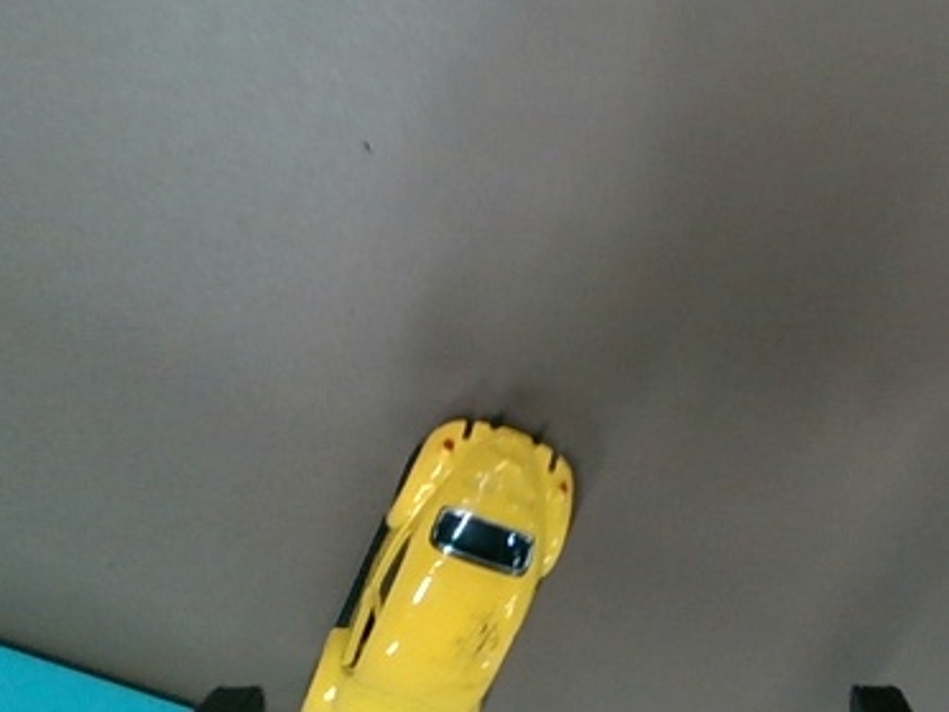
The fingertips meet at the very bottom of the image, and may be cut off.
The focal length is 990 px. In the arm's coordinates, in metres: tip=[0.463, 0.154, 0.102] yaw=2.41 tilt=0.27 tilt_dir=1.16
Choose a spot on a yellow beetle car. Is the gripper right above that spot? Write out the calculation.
Yellow beetle car: pixel (475, 526)
Where the gripper would land: (547, 417)
Error right in the picture ≈ -0.019 m
Error up in the picture ≈ -0.015 m
Picture right, in the arm's axes = (cos(yaw), sin(yaw)) = (cos(2.41), sin(2.41)) = (-0.744, 0.668)
Picture up, in the arm's axes = (-sin(yaw), cos(yaw)) = (-0.668, -0.744)
Move = error right × picture right + error up × picture up = -0.019 × (-0.744, 0.668) + (-0.015) × (-0.668, -0.744) = (0.024, -0.002) m
Goal = tip + move = (0.463, 0.154) + (0.024, -0.002) = (0.487, 0.152) m
Length of the move = √(0.024² + (-0.002)²) = 0.024 m
Lined up (within 0.02 m)? 0.024 ≥ 0.02, so no
